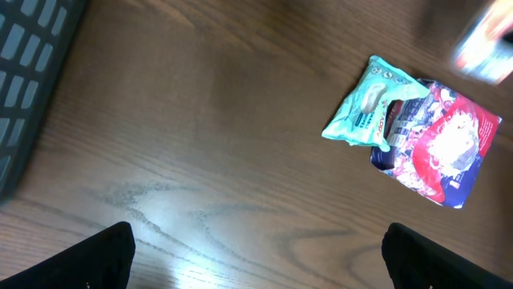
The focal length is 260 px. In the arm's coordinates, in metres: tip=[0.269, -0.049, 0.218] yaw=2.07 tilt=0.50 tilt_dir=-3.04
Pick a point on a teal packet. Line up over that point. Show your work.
Teal packet: pixel (387, 85)
Going straight down, the gripper lands at: (218, 172)
Error right in the picture ≈ 0.200 m
Error up in the picture ≈ 0.108 m
Picture right, in the arm's axes = (cos(yaw), sin(yaw)) = (cos(2.07), sin(2.07)) = (-0.479, 0.878)
Picture up, in the arm's axes = (-sin(yaw), cos(yaw)) = (-0.878, -0.479)
Move = error right · picture right + error up · picture up = 0.200 · (-0.479, 0.878) + 0.108 · (-0.878, -0.479) = (-0.191, 0.124) m
New position = tip + move = (0.269, -0.049) + (-0.191, 0.124) = (0.078, 0.075) m
Length of the move = √((-0.191)² + 0.124²) = 0.228 m
Already lined up (within 0.02 m)? 0.228 ≥ 0.02, so no
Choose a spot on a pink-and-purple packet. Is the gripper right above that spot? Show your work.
Pink-and-purple packet: pixel (441, 131)
Going straight down, the gripper lands at: (218, 172)
Error right in the picture ≈ 0.259 m
Error up in the picture ≈ 0.053 m
Picture right, in the arm's axes = (cos(yaw), sin(yaw)) = (cos(2.07), sin(2.07)) = (-0.479, 0.878)
Picture up, in the arm's axes = (-sin(yaw), cos(yaw)) = (-0.878, -0.479)
Move = error right · picture right + error up · picture up = 0.259 · (-0.479, 0.878) + 0.053 · (-0.878, -0.479) = (-0.171, 0.202) m
New position = tip + move = (0.269, -0.049) + (-0.171, 0.202) = (0.098, 0.153) m
Length of the move = √((-0.171)² + 0.202²) = 0.265 m
Lined up (within 0.02 m)? 0.265 ≥ 0.02, so no
